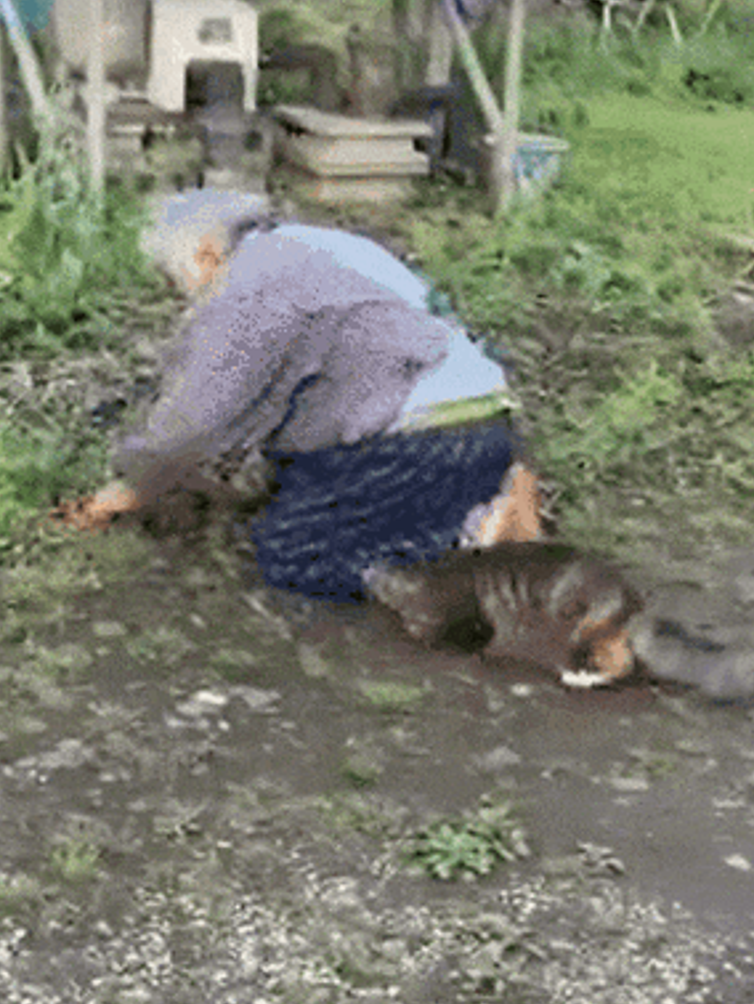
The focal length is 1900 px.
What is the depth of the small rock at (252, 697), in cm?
559.4
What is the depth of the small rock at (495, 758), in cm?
530.1
